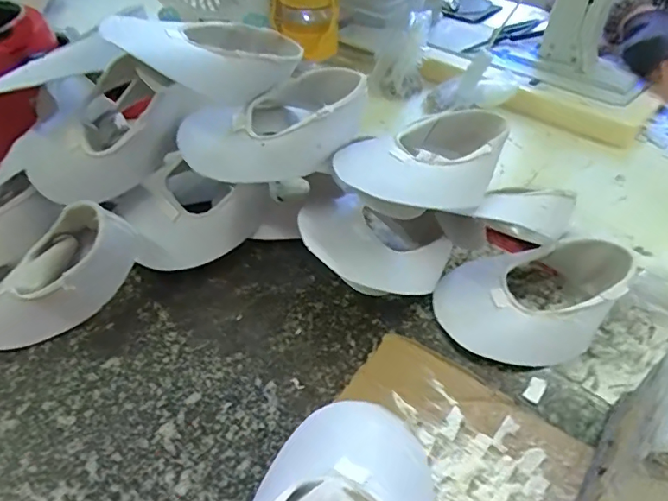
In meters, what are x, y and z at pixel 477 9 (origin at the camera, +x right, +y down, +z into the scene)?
(0.271, -0.456, 0.954)

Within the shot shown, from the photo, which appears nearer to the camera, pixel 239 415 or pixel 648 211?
pixel 239 415

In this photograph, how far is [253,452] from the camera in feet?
1.212

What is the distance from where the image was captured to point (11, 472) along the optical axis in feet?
1.214

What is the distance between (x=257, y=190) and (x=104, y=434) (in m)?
0.259

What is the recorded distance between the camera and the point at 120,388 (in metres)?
0.411

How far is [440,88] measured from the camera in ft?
2.293

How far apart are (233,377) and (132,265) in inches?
5.96

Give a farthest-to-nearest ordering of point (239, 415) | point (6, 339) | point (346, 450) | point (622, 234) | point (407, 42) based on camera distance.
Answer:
point (407, 42), point (622, 234), point (6, 339), point (239, 415), point (346, 450)

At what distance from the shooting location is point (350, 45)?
31.60 inches

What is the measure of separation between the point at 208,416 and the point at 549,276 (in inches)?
13.62

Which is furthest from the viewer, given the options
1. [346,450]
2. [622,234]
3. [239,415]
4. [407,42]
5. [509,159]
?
[407,42]

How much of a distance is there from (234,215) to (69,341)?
0.185 m

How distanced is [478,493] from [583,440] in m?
0.092

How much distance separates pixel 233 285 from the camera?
0.482 meters

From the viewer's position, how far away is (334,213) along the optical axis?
1.502ft

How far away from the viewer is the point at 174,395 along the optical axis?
404mm

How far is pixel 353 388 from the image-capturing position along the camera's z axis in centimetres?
39.2

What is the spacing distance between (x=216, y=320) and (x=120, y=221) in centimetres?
12.2

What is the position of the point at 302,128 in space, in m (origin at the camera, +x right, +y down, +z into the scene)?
(-0.027, -0.102, 0.422)

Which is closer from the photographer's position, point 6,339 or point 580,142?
point 6,339

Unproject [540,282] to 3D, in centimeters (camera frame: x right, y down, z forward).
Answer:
(20.4, 3.1, 49.9)

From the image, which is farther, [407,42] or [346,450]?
[407,42]
